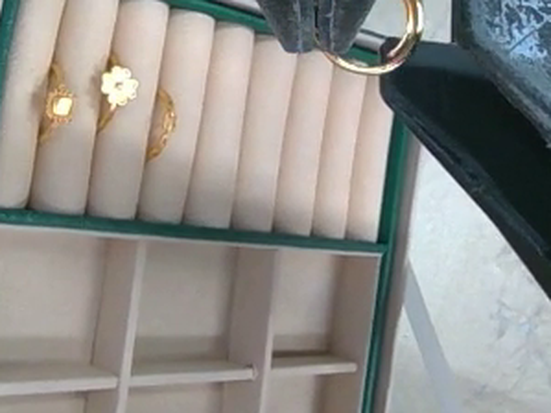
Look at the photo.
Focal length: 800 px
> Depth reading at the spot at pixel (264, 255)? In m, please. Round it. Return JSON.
{"answer_m": 0.26}
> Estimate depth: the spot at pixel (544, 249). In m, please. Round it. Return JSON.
{"answer_m": 0.16}
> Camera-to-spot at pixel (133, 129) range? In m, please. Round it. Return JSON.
{"answer_m": 0.22}
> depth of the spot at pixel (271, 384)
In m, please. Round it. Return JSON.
{"answer_m": 0.28}
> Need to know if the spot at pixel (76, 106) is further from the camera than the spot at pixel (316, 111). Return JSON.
{"answer": false}
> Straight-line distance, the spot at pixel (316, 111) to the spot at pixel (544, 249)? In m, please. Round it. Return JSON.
{"answer_m": 0.12}
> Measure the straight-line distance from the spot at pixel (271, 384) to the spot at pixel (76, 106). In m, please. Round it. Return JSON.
{"answer_m": 0.12}
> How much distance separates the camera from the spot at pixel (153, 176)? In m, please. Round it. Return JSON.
{"answer_m": 0.23}
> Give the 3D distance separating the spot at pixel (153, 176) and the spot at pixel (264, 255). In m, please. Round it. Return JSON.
{"answer_m": 0.05}
